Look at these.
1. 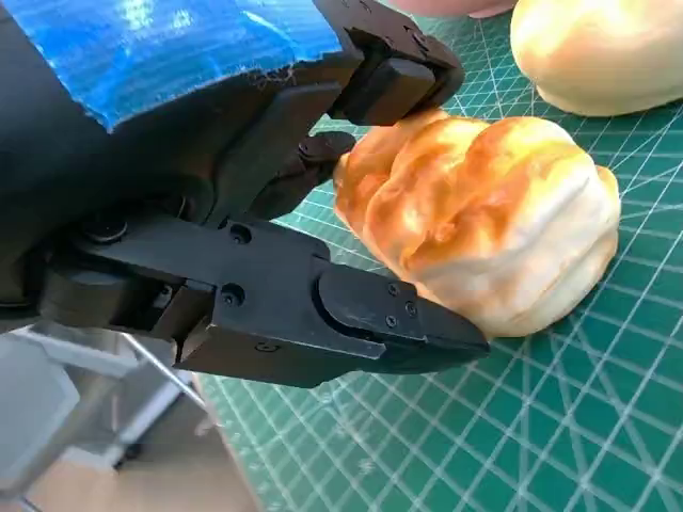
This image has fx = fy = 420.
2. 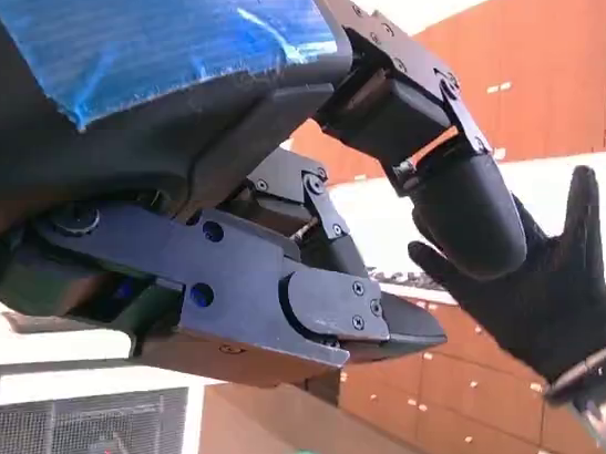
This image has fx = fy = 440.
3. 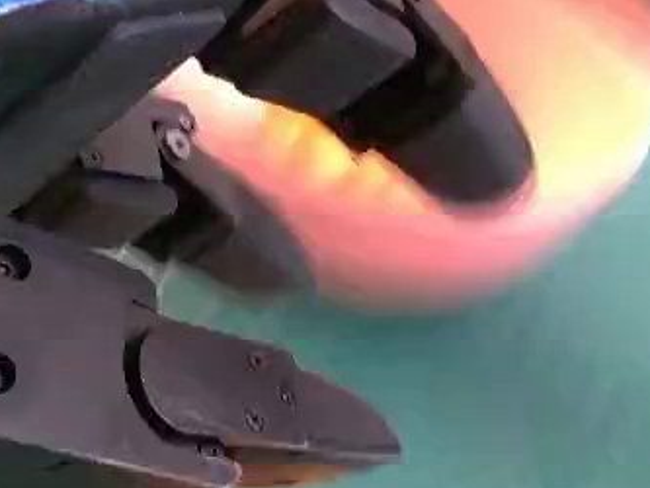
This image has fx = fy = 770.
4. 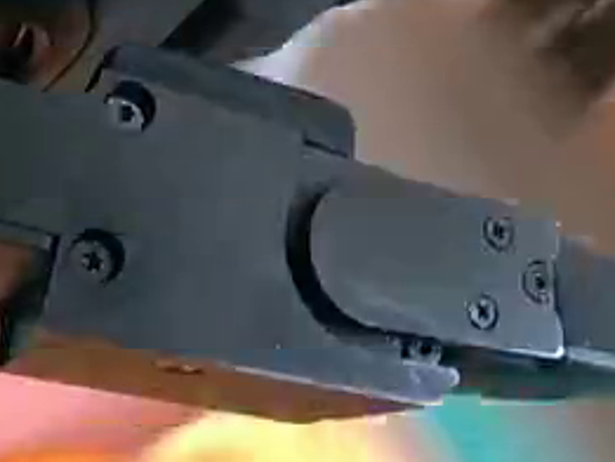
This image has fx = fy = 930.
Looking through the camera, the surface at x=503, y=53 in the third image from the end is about 214.9 centimetres away.
